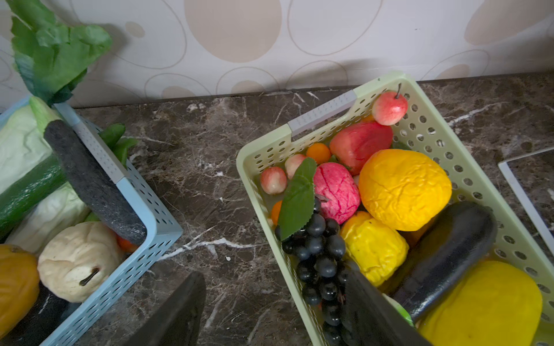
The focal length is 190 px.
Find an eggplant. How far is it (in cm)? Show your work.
Location: (456, 242)
Edges: (397, 301), (486, 209)
Size in pixels = √((486 - 397)² + (301 - 209)²) = 128 px
Actual size ≈ 11.9 cm
Distance from the camera = focal length · actual size / size in pixels = 190 · 11.9 / 128 = 17.7 cm
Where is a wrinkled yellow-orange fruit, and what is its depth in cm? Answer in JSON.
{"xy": [404, 184], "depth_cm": 16.5}
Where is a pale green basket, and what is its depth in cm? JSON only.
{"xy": [424, 131], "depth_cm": 21.8}
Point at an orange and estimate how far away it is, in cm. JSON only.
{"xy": [318, 152], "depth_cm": 25.0}
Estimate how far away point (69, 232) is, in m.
0.193
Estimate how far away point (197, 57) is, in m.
0.256
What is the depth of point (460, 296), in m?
0.168
